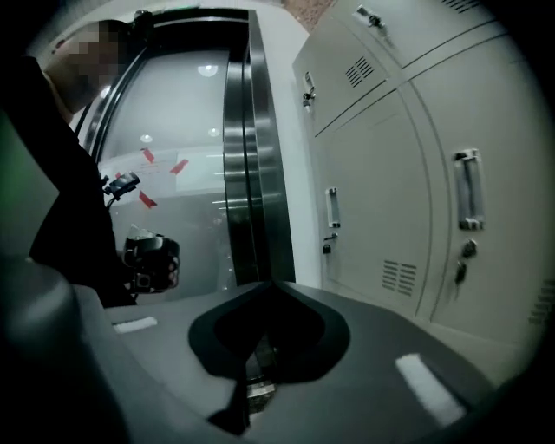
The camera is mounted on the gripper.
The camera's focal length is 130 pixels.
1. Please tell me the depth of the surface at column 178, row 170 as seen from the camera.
It's roughly 42.4 centimetres from the lens.
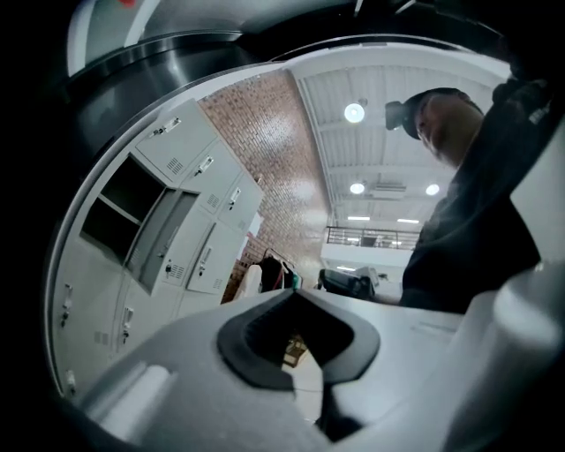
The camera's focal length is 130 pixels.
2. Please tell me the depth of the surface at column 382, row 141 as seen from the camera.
It's roughly 354.1 centimetres from the lens.
